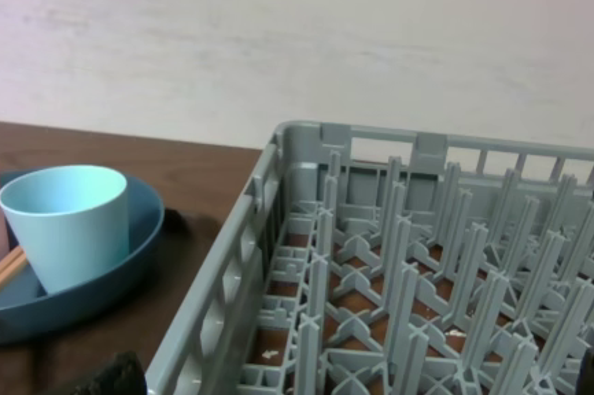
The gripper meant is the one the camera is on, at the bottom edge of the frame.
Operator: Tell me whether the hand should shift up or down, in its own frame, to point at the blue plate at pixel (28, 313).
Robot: down
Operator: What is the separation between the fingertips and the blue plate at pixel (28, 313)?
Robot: ~26.1 cm
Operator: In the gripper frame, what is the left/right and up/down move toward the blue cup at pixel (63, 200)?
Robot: left 21.5 cm, then down 4.9 cm
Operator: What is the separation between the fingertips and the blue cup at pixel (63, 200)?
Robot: ~32.0 cm
